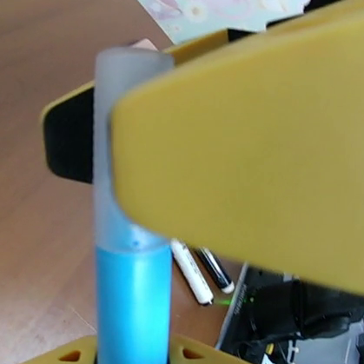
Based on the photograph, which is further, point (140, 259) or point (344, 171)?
point (140, 259)

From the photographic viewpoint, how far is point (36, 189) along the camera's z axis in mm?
257

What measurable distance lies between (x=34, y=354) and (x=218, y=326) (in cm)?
20.1

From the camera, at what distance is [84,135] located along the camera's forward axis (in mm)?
78

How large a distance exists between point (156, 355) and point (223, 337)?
31.4 centimetres

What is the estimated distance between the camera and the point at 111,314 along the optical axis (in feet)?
0.21

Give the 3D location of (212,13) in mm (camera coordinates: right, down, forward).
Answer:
(54, -264, 535)

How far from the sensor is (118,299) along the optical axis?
0.206 ft

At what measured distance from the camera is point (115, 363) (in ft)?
0.21

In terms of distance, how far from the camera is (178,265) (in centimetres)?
34.2

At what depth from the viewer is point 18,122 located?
26.4 cm

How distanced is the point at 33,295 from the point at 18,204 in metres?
0.07

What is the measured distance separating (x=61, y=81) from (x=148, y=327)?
0.29m

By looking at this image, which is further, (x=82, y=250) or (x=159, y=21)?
(x=159, y=21)

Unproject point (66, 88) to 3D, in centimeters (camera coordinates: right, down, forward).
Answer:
(-10.5, -8.6, 31.7)

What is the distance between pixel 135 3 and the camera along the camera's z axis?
47.6cm

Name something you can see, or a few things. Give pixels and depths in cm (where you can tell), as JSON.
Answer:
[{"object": "blue pen", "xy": [132, 308], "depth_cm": 6.3}, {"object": "translucent grey cap", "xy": [104, 151]}]

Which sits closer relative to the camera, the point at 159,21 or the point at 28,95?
the point at 28,95
